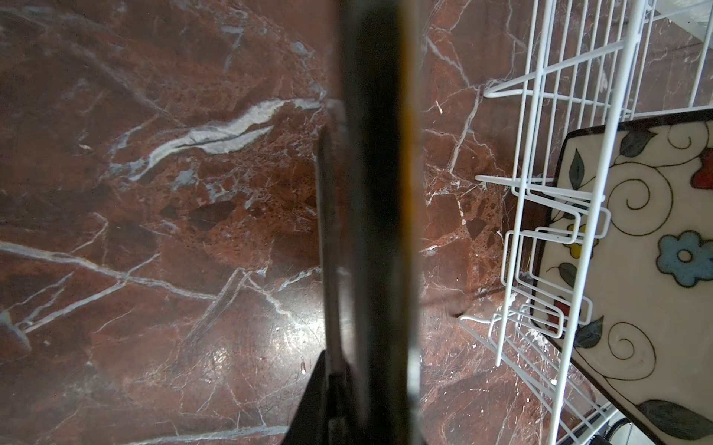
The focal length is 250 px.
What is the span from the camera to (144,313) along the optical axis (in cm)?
15.8

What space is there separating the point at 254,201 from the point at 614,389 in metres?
0.323

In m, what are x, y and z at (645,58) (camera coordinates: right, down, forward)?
(0.427, -0.224, 0.367)

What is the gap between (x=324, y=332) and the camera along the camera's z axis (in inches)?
8.58

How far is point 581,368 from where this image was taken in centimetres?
23.8

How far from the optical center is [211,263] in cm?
16.9

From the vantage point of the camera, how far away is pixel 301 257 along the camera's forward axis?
196 millimetres

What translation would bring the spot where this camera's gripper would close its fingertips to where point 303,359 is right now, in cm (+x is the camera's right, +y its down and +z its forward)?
(-4.3, 6.0, 12.0)

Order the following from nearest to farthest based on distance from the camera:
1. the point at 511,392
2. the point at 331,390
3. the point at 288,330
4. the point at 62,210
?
the point at 331,390 → the point at 62,210 → the point at 288,330 → the point at 511,392

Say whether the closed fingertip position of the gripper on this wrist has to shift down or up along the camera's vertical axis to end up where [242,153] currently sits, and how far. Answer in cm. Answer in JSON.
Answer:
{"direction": "up", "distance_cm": 9.3}

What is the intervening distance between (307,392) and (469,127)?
25.3 cm

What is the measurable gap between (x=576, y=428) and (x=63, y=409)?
799 mm

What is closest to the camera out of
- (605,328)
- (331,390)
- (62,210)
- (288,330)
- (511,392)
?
(331,390)

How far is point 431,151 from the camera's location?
0.761ft

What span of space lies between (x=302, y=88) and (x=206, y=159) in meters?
0.078

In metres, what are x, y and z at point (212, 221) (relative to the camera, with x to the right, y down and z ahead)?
(-0.094, 0.000, 0.165)

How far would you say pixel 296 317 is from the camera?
0.668 ft

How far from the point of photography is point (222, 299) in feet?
0.579

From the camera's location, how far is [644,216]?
19.7 cm

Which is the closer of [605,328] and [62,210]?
[62,210]

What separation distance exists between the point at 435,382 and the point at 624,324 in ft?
0.612

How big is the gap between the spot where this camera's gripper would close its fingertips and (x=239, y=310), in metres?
0.123

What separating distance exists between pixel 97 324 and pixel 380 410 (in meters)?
0.180

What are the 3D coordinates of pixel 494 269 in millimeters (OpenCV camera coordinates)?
(170, 55, 306)

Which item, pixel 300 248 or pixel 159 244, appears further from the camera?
pixel 300 248

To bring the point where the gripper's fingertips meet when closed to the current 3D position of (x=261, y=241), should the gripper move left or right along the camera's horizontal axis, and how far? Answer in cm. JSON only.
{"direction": "left", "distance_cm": 6.7}
